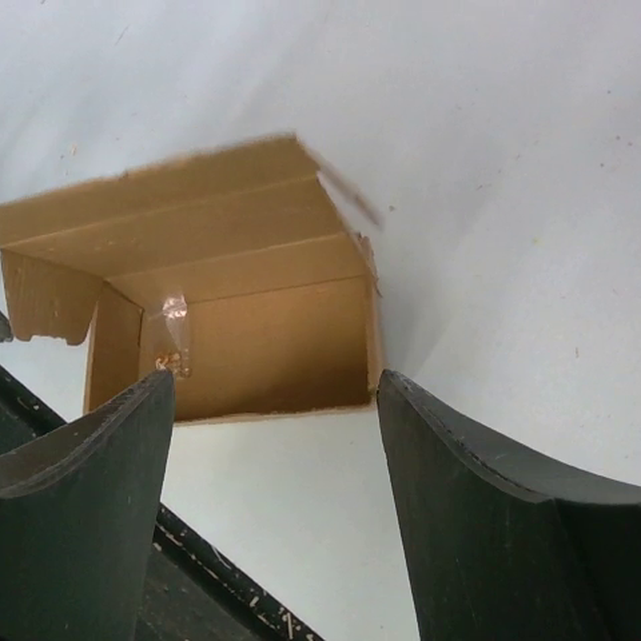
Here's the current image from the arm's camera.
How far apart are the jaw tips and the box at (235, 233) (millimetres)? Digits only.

131

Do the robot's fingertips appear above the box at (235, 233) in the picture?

no

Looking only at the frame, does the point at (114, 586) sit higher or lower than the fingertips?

lower

